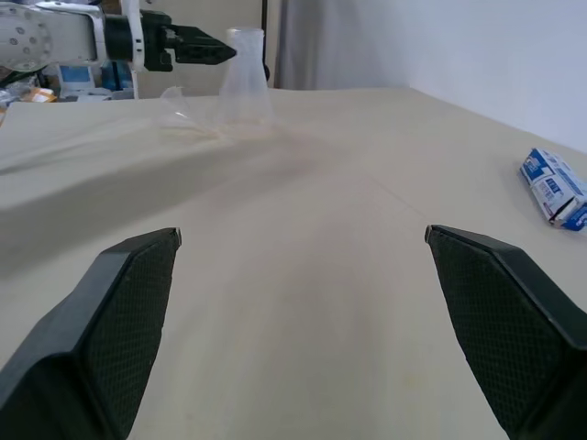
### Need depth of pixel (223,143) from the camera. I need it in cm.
About 48.9 cm.

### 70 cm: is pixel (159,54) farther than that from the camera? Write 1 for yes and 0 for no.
0

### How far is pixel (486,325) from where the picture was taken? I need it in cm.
Somewhere near 7.4 cm.

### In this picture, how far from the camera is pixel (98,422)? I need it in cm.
Around 6.1 cm.

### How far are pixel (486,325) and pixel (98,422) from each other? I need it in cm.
Best guess: 7.6 cm.

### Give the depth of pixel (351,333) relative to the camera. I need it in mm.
227 mm from the camera.

